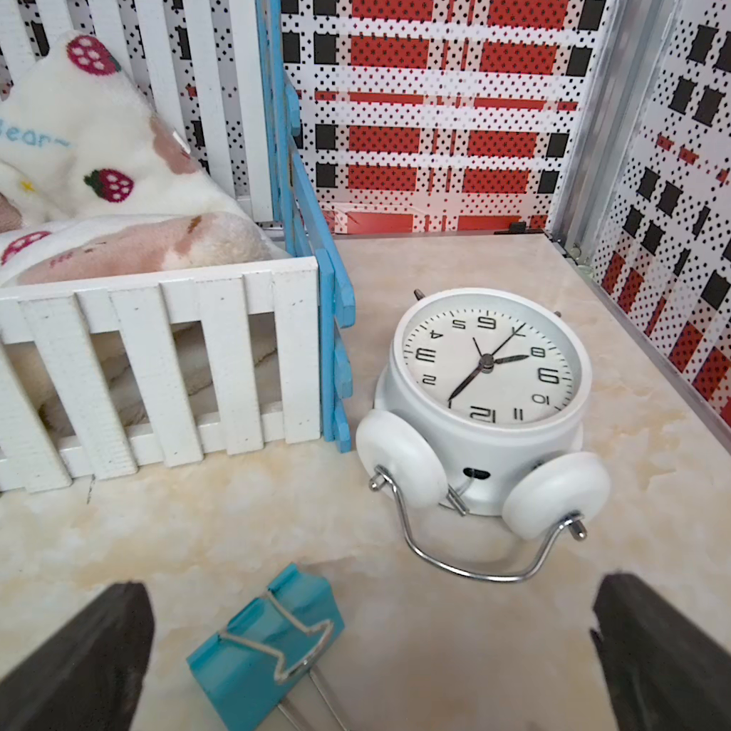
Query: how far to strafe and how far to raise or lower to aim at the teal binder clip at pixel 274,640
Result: left by 1.3 in / down by 3.0 in
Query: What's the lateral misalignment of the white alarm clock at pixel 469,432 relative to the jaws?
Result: right by 1.8 in
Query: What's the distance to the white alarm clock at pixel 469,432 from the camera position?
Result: ~8.4 in
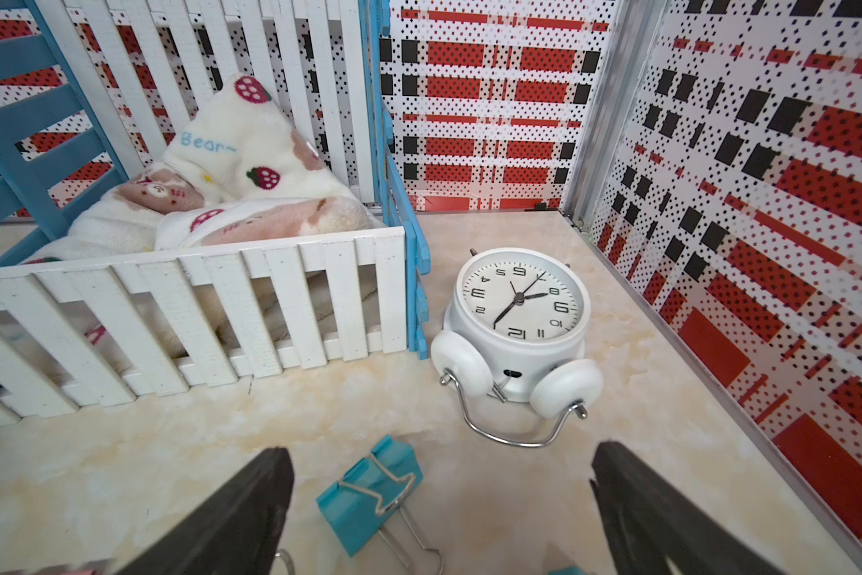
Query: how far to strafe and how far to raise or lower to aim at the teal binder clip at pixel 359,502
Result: left by 1.6 in / down by 3.0 in
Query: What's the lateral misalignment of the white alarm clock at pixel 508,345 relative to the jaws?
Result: right by 1.8 in
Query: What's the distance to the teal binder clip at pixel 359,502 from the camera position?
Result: ~6.4 in
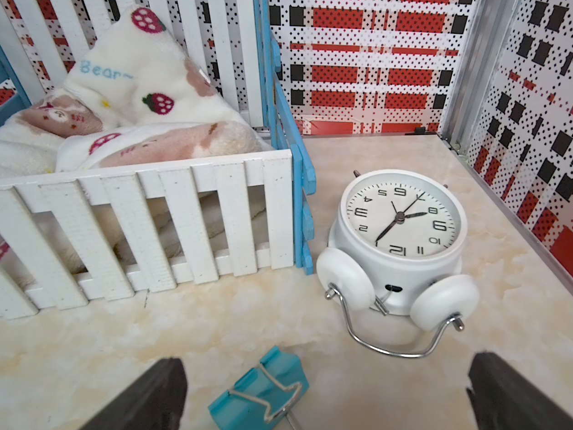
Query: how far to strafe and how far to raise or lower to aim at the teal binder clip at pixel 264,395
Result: left by 1.3 in / down by 3.0 in
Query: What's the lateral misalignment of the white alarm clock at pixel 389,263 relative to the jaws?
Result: right by 1.8 in
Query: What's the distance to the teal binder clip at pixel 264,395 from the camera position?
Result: ~6.7 in
